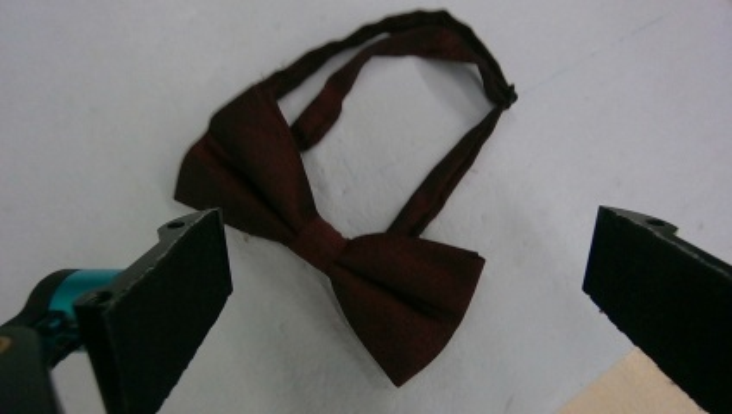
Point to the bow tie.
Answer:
[346,250]

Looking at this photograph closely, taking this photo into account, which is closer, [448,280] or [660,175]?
[448,280]

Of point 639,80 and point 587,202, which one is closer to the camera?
point 587,202

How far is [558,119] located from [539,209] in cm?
4.9

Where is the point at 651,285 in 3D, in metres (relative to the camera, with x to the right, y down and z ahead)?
(0.059, 0.016, 0.076)

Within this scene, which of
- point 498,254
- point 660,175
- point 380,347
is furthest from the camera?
point 660,175

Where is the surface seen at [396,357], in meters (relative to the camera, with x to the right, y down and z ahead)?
(0.011, 0.055, 0.137)

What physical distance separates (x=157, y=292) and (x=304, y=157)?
10.4cm

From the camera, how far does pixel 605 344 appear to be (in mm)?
159

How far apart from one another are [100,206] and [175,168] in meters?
0.031

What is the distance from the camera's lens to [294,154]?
0.136 metres

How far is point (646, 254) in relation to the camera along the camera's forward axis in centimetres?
7.8

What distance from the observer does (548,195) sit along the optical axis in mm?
173

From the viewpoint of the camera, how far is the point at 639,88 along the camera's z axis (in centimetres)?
19.5

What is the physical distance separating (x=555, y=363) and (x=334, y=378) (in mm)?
91

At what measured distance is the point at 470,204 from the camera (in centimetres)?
16.7

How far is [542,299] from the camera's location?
0.160 metres

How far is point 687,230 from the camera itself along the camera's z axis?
0.178 meters
